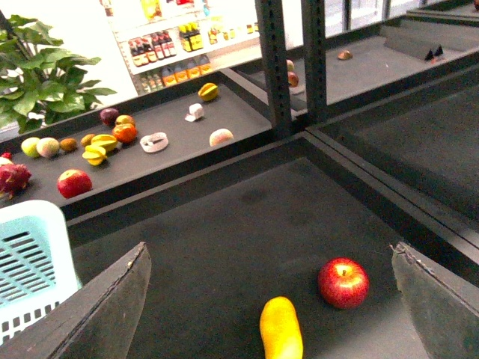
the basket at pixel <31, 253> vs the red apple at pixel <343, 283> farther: The red apple.
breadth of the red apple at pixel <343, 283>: 79 millimetres.
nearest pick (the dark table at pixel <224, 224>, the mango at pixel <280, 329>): The mango.
